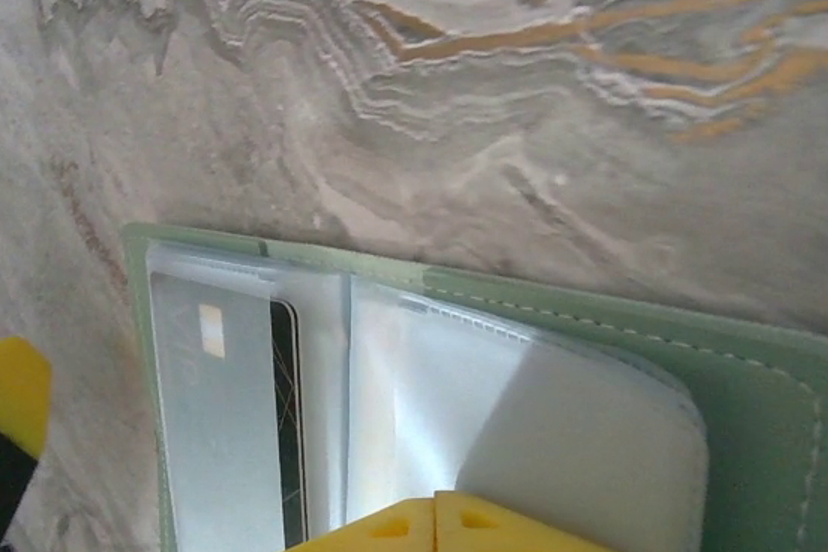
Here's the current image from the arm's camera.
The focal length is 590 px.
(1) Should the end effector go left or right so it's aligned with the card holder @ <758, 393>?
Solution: right
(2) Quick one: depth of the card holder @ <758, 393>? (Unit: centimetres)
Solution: 6.5
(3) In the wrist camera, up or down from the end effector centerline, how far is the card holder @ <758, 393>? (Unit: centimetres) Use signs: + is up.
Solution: +3.5
